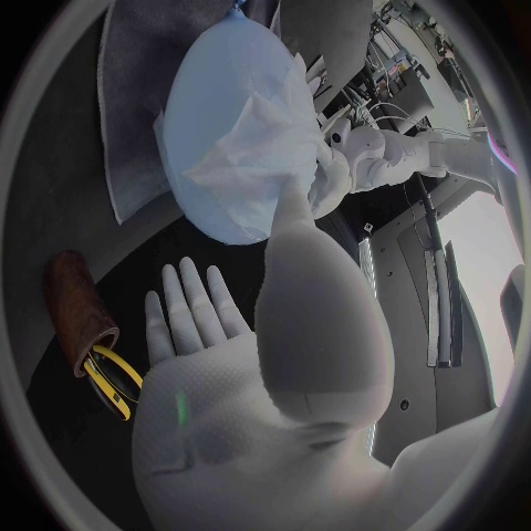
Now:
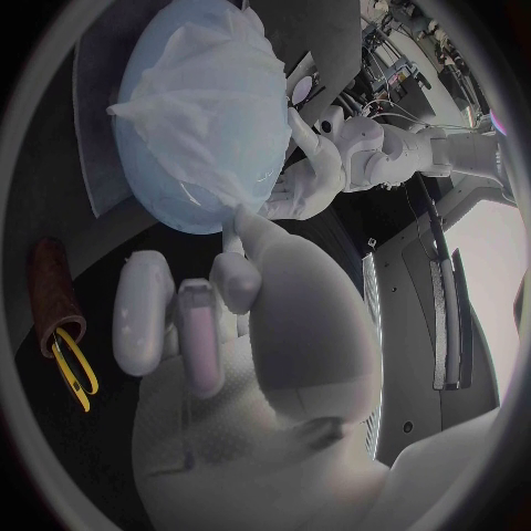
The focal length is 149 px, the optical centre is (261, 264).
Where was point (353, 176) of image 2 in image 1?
[358, 179]
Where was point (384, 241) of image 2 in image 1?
[380, 226]
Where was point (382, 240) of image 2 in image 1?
[378, 225]
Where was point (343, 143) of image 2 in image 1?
[350, 152]
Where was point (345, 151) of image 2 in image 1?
[352, 159]
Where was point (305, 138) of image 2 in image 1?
[323, 154]
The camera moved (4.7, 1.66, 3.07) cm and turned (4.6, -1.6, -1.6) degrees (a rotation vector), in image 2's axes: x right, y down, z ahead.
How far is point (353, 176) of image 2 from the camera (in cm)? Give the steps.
Same point in image 1: (358, 179)
Lens distortion: too large to triangulate
Depth by eye ≈ 21.9 cm
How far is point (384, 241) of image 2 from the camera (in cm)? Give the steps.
Same point in image 1: (380, 226)
Lens distortion: too large to triangulate
Depth by eye ≈ 220.9 cm
